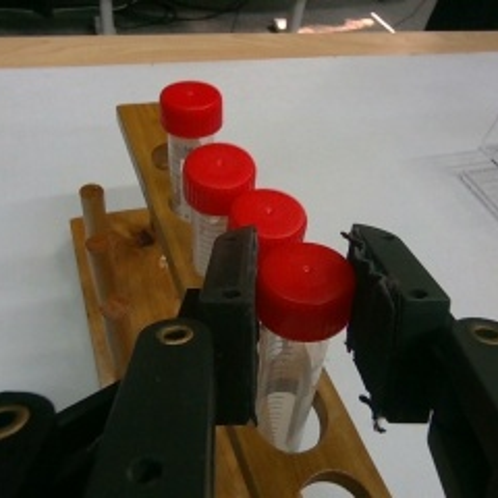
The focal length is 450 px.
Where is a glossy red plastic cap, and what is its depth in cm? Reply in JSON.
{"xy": [220, 164], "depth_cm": 12.8}
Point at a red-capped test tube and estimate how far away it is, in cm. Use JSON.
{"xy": [306, 285], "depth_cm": 8.6}
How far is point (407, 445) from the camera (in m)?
0.221
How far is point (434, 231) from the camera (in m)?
0.329
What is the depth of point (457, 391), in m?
0.065
